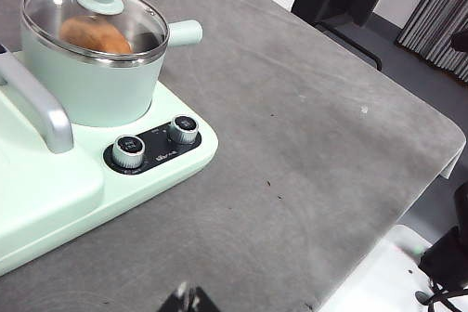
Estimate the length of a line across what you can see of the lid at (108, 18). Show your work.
Real span: about 15.6 cm
Opposite edges: (22, 17), (164, 20)
Apparent span = sqrt((164 - 22)^2 + (20 - 17)^2) = 142 px
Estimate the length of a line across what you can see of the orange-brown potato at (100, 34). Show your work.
Real span: about 6.9 cm
Opposite edges: (61, 26), (126, 40)
Apparent span = sqrt((126 - 61)^2 + (40 - 26)^2) = 66 px
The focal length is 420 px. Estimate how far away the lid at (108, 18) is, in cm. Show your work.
Depth = focal length * real span / apparent span = 420 * 15.6 / 142 = 46.1 cm
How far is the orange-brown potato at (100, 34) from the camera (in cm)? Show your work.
Depth = focal length * real span / apparent span = 420 * 6.9 / 66 = 43.9 cm
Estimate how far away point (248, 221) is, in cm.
52.5
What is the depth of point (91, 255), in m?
0.434
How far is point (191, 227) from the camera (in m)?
0.493
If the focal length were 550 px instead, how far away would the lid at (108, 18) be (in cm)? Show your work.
Depth = focal length * real span / apparent span = 550 * 15.6 / 142 = 60.4 cm
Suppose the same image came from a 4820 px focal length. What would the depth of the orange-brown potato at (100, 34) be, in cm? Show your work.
Depth = focal length * real span / apparent span = 4820 * 6.9 / 66 = 503.9 cm
